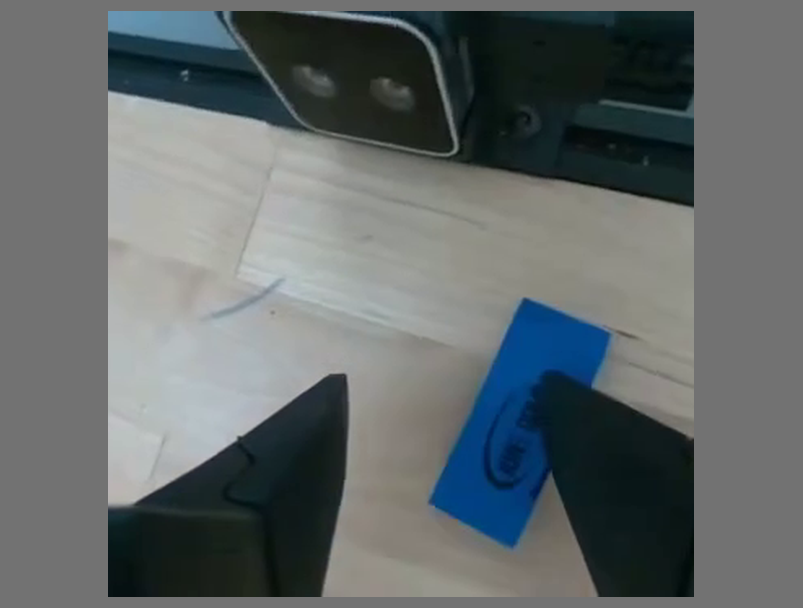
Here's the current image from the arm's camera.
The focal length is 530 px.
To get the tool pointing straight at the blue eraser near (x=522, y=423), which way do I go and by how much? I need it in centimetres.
1.7 cm right, then 0.8 cm down

